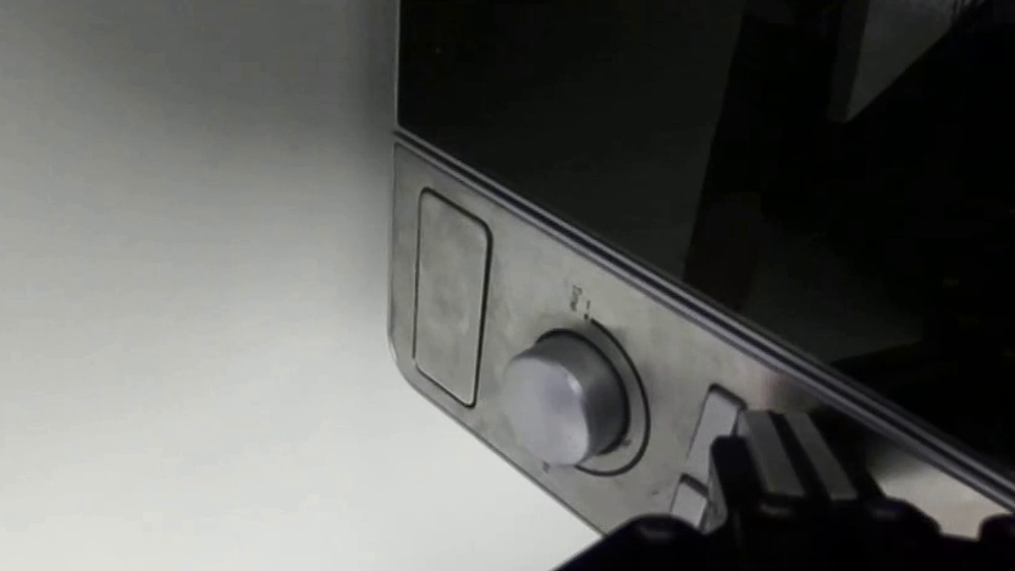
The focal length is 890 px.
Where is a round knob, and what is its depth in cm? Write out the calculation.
Pixel: (563, 394)
Endpoints: (536, 344), (592, 456)
Size in the image = √((592 − 536)² + (456 − 344)²) = 125 px
Real size ≈ 3.0 cm
Depth = focal length × real size ÷ size in the image = 890 × 3.0 ÷ 125 = 21.4 cm
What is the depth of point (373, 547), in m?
0.345
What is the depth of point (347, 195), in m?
0.248
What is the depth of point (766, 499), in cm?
13.5
